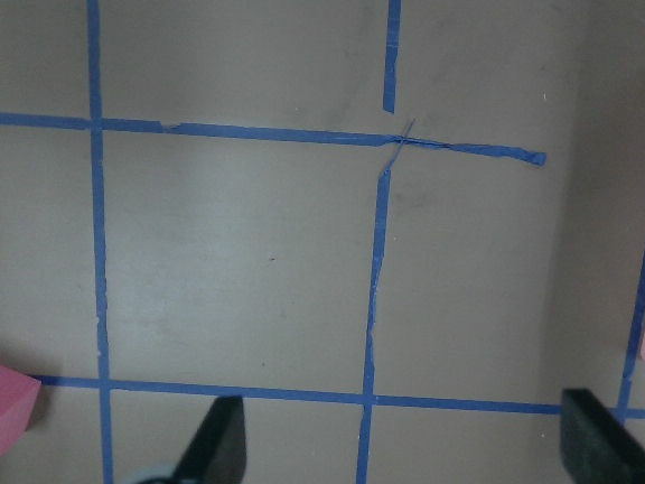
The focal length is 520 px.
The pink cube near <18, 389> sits 17.1 inches from the gripper's fingertips.
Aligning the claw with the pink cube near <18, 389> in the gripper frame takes 12.3 inches left and 4.8 inches down.
